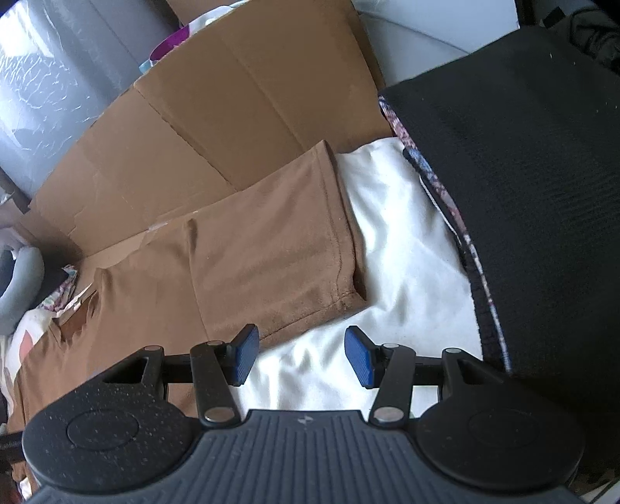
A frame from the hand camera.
The camera is separated from the spot at pixel x=353, y=19 by 19.2 centimeters.
The camera's distance to the spot at pixel x=316, y=300 comes out to 20.9 centimeters.
The image puts the spot at pixel x=488, y=217 at a depth of 9.3 centimeters.
From the lens, the spot at pixel x=555, y=290 is about 6.9 centimeters away.
Measured from the camera, the closer of the spot at pixel x=421, y=265 and the spot at pixel x=134, y=421 is the spot at pixel x=134, y=421.
The spot at pixel x=260, y=253 is at a depth of 26.2 centimeters.
